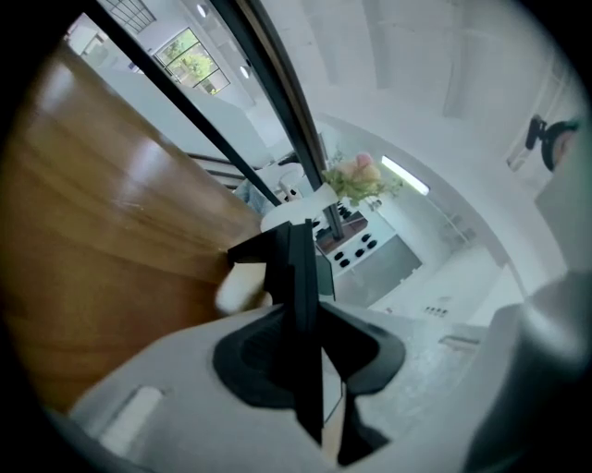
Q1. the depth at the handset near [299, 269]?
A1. 0.116 m

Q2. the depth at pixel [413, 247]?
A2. 2.565 m

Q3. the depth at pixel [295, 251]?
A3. 0.122 m

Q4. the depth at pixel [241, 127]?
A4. 1.388 m

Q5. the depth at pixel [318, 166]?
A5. 0.479 m

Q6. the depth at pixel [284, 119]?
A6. 0.309 m

